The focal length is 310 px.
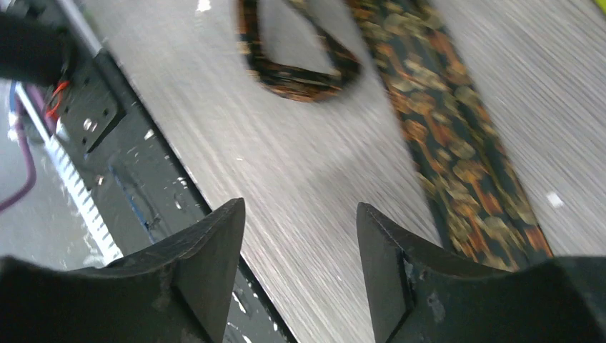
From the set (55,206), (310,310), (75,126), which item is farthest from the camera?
(55,206)

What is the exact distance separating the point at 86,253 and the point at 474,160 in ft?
1.18

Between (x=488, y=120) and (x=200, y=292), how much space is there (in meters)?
0.17

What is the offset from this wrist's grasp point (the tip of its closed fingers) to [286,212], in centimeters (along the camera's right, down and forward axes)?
(-1.0, 1.3, 7.9)

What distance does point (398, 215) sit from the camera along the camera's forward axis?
0.20 metres

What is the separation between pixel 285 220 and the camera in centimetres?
22.9

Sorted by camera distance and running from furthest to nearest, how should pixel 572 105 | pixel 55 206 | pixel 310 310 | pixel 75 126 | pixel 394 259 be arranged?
pixel 55 206 > pixel 75 126 > pixel 310 310 > pixel 572 105 > pixel 394 259

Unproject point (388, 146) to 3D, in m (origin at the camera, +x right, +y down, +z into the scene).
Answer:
(0.054, -0.017, 0.199)

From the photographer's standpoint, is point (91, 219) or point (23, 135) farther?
point (23, 135)

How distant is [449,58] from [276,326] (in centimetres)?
21.9

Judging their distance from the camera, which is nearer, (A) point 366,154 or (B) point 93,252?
(A) point 366,154

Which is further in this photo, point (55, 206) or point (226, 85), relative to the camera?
point (55, 206)

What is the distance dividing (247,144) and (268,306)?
126 millimetres

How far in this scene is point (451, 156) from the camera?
0.17 m

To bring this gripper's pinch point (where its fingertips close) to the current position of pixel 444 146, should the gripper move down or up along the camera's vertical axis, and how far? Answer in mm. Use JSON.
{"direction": "up", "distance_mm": 31}

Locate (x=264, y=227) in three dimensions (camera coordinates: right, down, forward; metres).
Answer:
(-0.031, 0.042, 0.236)

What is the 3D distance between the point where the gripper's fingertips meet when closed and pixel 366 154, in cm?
7.6

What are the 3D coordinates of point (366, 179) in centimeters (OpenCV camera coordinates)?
(4.1, 0.5, 20.5)

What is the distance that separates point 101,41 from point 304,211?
262mm

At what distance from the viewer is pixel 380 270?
0.336 feet

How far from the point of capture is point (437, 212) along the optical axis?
0.18 meters

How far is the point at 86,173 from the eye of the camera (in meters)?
0.31

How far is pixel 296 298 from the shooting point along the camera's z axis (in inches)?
8.99

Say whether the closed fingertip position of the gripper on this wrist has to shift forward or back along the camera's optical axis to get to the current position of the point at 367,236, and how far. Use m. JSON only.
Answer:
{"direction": "back", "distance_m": 0.027}

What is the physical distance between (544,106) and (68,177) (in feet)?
1.34

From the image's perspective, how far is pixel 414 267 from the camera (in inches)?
2.85

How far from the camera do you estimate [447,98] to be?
0.562 feet
